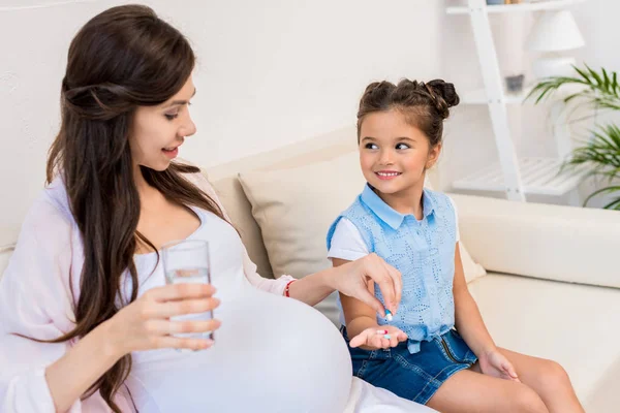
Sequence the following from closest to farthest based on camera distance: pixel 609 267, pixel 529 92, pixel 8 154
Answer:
1. pixel 8 154
2. pixel 609 267
3. pixel 529 92

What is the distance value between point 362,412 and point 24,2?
105 centimetres

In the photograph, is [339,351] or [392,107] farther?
[392,107]

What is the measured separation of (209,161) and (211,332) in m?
1.21

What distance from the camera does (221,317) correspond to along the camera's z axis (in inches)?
55.7

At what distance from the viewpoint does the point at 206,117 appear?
7.22 ft

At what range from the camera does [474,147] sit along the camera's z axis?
11.6 ft

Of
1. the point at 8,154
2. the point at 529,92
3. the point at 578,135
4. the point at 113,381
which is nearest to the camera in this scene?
the point at 113,381

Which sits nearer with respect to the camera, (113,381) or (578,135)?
(113,381)

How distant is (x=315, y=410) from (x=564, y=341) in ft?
2.99

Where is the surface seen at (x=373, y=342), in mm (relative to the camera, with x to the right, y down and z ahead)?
(106, 227, 1389)

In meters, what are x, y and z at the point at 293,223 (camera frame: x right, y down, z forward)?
(-0.04, 0.04, 2.02)

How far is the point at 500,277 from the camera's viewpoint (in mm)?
2471

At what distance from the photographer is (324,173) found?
6.97 feet

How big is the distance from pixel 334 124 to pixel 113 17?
1.51 meters

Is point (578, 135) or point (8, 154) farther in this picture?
point (578, 135)

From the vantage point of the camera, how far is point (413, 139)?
1725 mm

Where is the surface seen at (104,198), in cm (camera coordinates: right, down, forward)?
(-32, -1, 132)

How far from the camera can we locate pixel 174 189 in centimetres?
152

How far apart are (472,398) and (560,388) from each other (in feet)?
0.60

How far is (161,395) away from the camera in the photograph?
135cm

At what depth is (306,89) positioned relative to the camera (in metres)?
2.56

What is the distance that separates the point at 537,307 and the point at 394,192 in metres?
0.71
